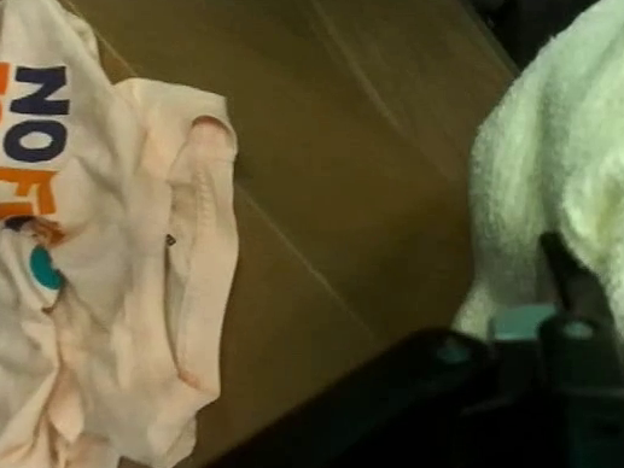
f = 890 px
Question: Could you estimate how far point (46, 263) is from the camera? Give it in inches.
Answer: From the lens, point (46, 263) is about 22.7 inches away.

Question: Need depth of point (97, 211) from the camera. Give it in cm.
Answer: The distance between the lens and point (97, 211) is 53.7 centimetres.

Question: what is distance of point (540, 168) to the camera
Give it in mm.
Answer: Seen from the camera, point (540, 168) lies at a depth of 159 millimetres.

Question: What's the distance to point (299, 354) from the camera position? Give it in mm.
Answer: Point (299, 354) lies at roughly 500 millimetres from the camera.

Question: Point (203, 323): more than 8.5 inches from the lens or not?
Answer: yes

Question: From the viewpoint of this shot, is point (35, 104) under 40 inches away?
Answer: yes

